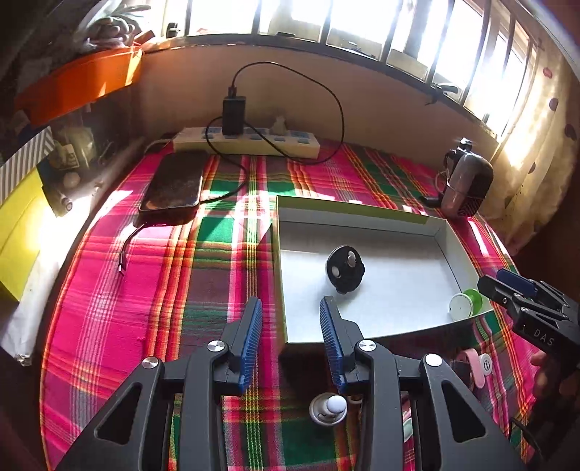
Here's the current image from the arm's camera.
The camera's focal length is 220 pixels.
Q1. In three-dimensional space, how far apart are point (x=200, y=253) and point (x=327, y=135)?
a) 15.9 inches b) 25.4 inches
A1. a)

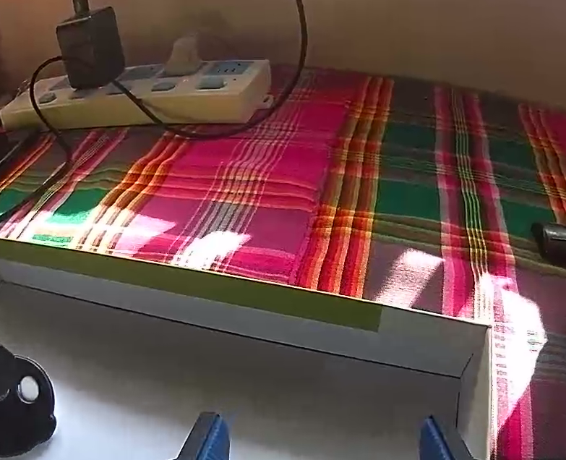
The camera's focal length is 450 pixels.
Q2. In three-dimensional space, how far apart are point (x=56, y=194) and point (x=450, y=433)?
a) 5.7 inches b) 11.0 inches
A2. b)

